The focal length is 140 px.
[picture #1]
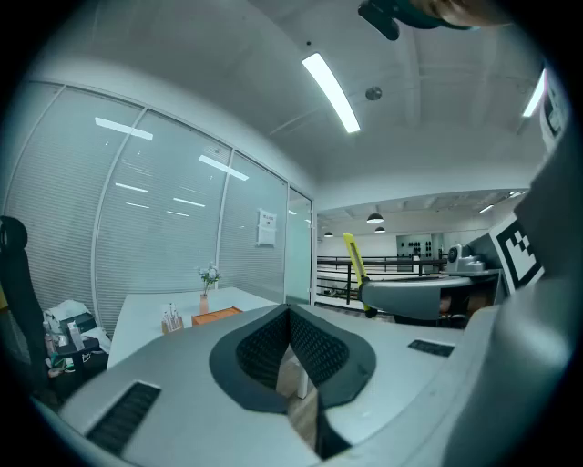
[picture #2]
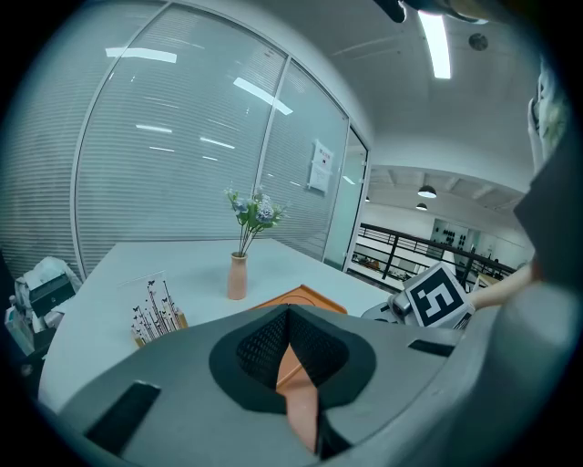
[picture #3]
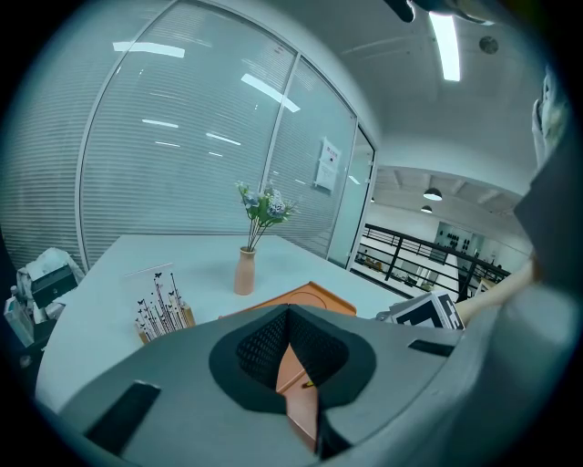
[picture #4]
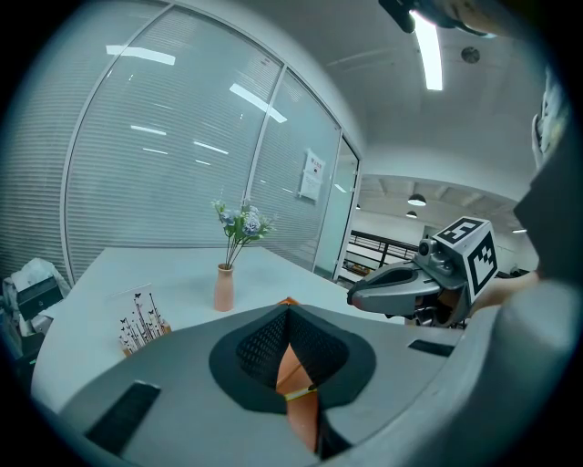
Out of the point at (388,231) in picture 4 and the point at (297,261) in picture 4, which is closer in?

The point at (297,261) in picture 4

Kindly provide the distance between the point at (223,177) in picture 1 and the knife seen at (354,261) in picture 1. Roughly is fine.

1.7 metres

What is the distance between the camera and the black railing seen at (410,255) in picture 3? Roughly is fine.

2.3 metres

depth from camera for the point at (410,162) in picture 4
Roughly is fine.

1.9 metres

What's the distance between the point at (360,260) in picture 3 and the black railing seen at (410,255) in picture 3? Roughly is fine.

1.1 metres

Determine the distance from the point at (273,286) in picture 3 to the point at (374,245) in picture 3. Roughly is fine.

3.0 metres

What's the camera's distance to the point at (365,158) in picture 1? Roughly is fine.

2.7 metres

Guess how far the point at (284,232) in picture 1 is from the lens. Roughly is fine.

2.3 metres

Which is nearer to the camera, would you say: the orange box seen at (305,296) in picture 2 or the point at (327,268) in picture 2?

The orange box seen at (305,296) in picture 2

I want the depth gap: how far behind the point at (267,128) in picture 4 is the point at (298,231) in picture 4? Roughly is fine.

0.6 metres

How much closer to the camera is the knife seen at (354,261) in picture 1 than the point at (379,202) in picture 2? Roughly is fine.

3.2 metres

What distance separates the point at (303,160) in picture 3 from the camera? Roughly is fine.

1.1 metres

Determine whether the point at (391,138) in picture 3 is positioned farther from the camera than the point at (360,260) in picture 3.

No

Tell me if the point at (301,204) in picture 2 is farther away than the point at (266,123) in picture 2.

Yes

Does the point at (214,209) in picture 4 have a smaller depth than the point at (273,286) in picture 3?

No

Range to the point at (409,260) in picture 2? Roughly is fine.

2.3 metres

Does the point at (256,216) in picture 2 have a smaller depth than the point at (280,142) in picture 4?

Yes

